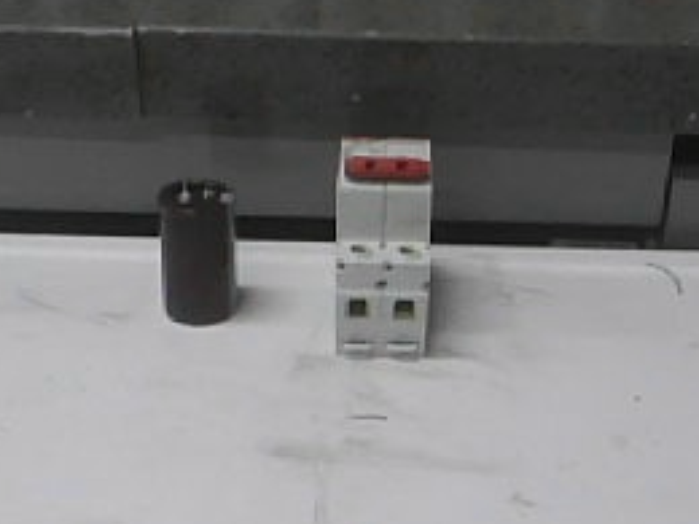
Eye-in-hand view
How far does the camera sit from point <522, 30>? Reply in plain English.
=> The z-distance from the camera to point <522, 30> is 54.7 centimetres.
How much farther from the camera is point <477, 157> than point <154, 420>? Reply in plain English.
=> Depth-wise, point <477, 157> exceeds point <154, 420> by 10.8 centimetres.
In this picture, how far from the camera is point <469, 361>? Reply in plain English.
=> The depth of point <469, 361> is 50.5 centimetres.
Please tell me the depth of point <549, 380> as seen from the camera. Reply in plain English.
=> Relative to the camera, point <549, 380> sits at a depth of 49.5 centimetres.
